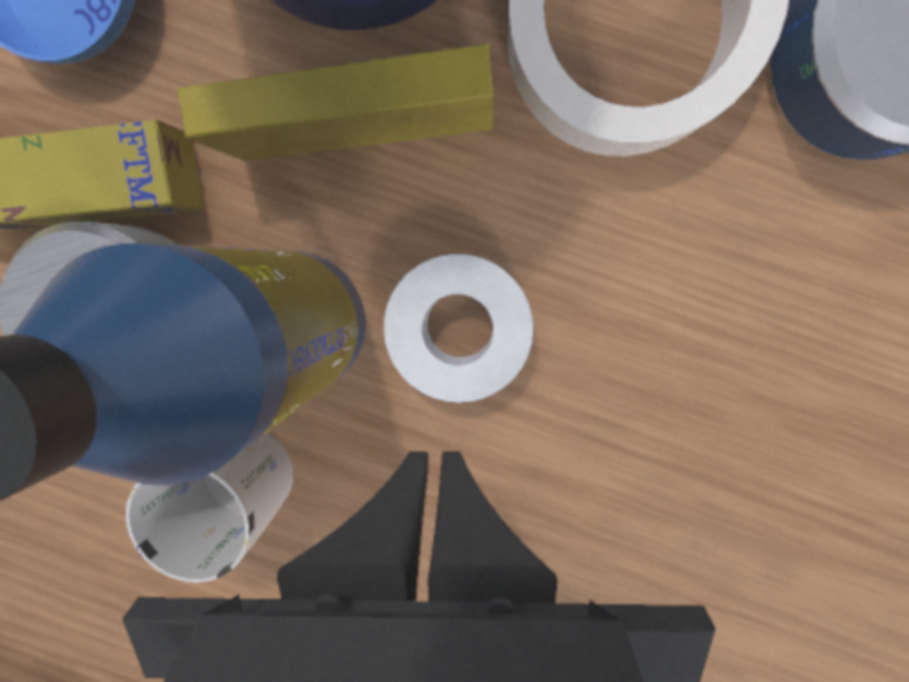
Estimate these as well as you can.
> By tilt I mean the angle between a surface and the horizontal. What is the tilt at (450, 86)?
0 degrees
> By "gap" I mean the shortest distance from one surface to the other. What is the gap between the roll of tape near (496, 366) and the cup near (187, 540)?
0.078m
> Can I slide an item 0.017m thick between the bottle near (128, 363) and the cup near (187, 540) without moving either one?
yes
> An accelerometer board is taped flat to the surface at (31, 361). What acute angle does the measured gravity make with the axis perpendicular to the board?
90 degrees
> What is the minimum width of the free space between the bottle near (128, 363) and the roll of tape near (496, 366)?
0.013m
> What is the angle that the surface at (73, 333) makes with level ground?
55 degrees
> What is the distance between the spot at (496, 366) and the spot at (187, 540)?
0.166m
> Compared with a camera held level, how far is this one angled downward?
79 degrees
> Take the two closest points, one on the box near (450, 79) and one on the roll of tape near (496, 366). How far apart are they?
0.053m
